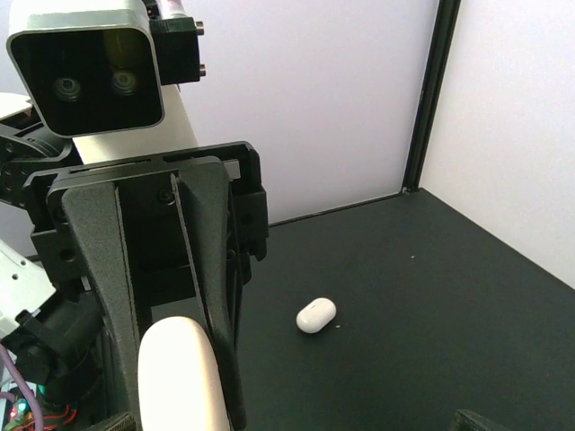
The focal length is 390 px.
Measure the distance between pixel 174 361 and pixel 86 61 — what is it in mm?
99

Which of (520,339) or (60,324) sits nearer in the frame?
(60,324)

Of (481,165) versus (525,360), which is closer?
(525,360)

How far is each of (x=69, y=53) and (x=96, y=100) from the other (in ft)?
0.059

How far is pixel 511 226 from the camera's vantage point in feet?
2.440

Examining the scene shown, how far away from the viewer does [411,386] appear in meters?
0.491

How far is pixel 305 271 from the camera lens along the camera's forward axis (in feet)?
2.199

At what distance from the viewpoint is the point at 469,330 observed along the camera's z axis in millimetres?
568

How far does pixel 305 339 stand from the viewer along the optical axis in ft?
1.802

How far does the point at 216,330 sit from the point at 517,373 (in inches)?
20.77

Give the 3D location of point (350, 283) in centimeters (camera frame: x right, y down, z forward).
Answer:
(10.5, 11.3, 65.0)

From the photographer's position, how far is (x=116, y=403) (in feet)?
1.510

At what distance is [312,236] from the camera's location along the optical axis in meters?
0.756

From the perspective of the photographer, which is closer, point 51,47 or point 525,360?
point 51,47

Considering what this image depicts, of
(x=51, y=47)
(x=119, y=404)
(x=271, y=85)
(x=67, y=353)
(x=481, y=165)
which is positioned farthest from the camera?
(x=481, y=165)

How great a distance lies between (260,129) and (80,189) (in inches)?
24.16

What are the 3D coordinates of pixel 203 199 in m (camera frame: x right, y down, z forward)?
(-0.033, -0.006, 0.153)

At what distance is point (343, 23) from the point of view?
2.322ft

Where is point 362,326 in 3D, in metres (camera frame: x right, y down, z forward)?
(0.110, 0.163, 0.573)

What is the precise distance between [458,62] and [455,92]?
0.195 ft

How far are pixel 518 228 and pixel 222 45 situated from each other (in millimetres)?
630

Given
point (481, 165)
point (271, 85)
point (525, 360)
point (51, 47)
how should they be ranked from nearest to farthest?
1. point (51, 47)
2. point (525, 360)
3. point (271, 85)
4. point (481, 165)

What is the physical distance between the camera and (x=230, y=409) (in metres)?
0.123
